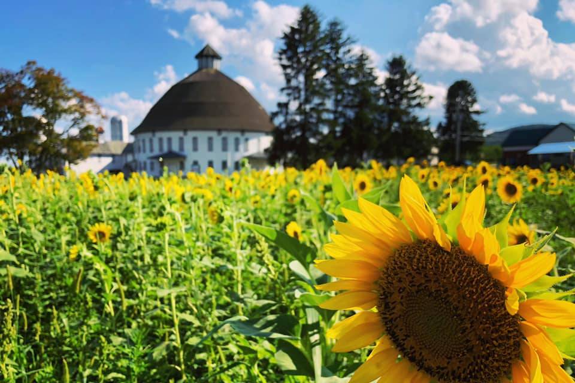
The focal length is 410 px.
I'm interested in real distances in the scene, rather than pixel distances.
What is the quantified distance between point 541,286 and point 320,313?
1.87ft

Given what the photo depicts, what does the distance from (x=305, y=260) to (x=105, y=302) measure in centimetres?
110

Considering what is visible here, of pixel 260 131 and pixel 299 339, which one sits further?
pixel 260 131

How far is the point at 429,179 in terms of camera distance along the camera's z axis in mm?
5602

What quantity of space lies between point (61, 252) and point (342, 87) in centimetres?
3131

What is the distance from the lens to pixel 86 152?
88.6 feet

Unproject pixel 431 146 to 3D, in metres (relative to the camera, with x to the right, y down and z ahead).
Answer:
(13.75, -4.26, 39.41)

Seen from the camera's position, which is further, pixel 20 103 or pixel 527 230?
pixel 20 103

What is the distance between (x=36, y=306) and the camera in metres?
2.21

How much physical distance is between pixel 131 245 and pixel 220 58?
58.7 metres

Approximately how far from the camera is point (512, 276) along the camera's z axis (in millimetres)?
646

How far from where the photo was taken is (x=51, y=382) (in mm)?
1549

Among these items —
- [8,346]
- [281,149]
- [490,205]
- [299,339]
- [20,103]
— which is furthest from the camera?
[281,149]

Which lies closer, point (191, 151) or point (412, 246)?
point (412, 246)

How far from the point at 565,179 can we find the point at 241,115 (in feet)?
149

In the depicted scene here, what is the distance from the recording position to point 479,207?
68 centimetres

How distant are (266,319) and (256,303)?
10.0 inches

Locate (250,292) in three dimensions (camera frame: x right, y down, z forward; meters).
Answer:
(-0.15, 0.40, 1.64)

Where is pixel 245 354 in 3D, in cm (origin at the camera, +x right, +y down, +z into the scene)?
(-13, 50, 127)

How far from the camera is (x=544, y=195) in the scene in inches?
158

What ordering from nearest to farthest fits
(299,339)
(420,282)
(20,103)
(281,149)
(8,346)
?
(420,282) < (299,339) < (8,346) < (20,103) < (281,149)

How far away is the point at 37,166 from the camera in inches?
1027

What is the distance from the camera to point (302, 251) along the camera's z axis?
1.13m
